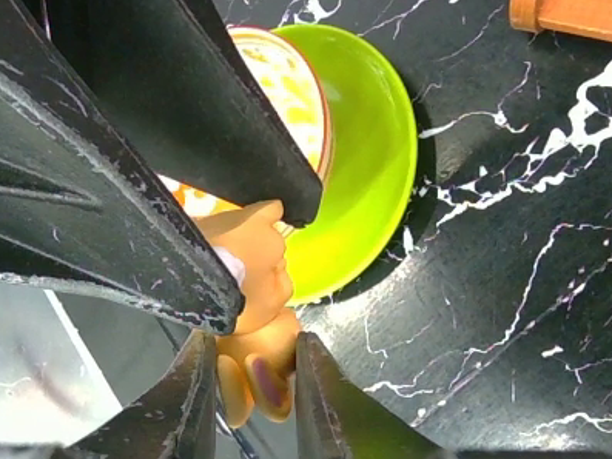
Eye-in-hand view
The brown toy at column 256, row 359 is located 1.1 centimetres from the end effector's fingertips.
